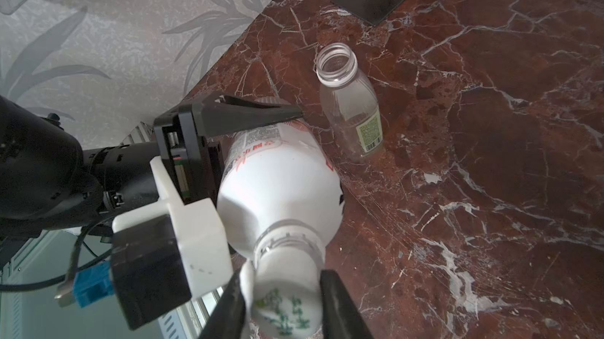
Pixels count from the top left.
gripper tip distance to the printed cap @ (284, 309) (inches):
0.6
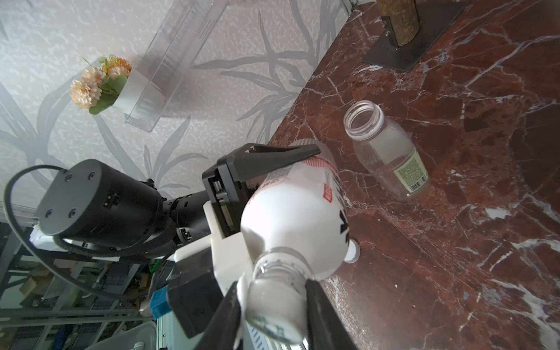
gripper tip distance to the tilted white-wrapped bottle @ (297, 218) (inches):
1.4
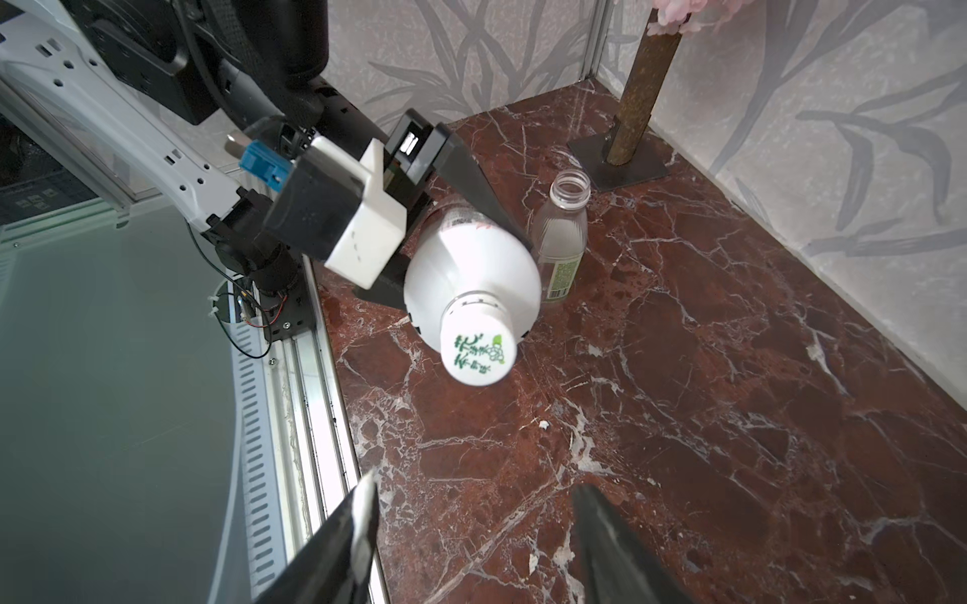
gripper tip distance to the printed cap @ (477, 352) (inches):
1.9
